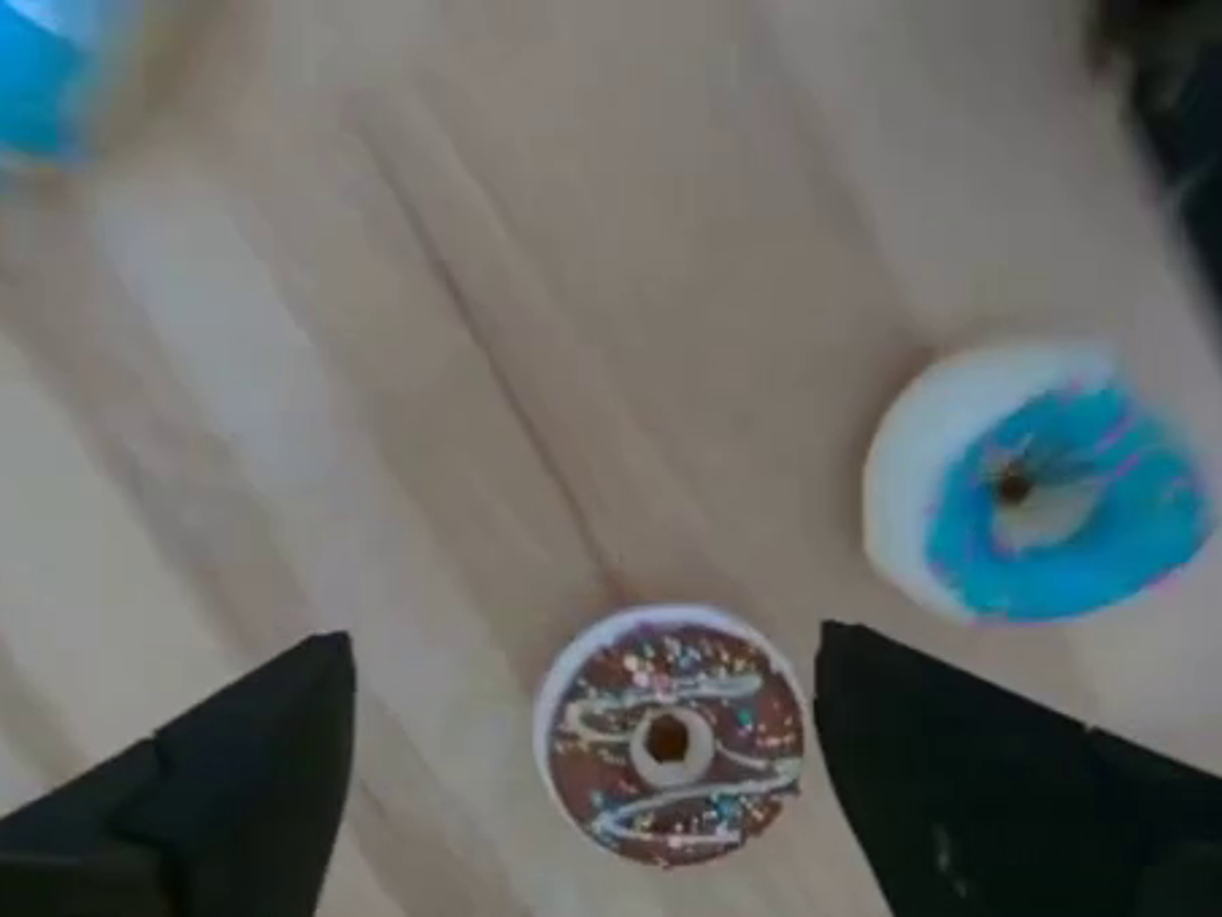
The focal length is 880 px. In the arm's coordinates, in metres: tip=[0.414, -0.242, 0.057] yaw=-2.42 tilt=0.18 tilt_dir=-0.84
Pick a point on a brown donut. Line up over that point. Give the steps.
Brown donut: at (669, 737)
Spot straight below the gripper: (551, 544)
Gap right in the picture ≈ 0.021 m
Gap up in the picture ≈ -0.033 m
Picture right, in the arm's axes = (cos(yaw), sin(yaw)) = (cos(-2.42), sin(-2.42)) = (-0.751, -0.661)
Picture up, in the arm's axes = (-sin(yaw), cos(yaw)) = (0.661, -0.751)
Move = gap right × picture right + gap up × picture up = 0.021 × (-0.751, -0.661) + (-0.033) × (0.661, -0.751) = (-0.038, 0.011) m
Goal = tip + move = (0.414, -0.242) + (-0.038, 0.011) = (0.376, -0.231) m
Length of the move = √((-0.038)² + 0.011²) = 0.040 m
Already lined up (within 0.02 m)? 0.040 ≥ 0.02, so no
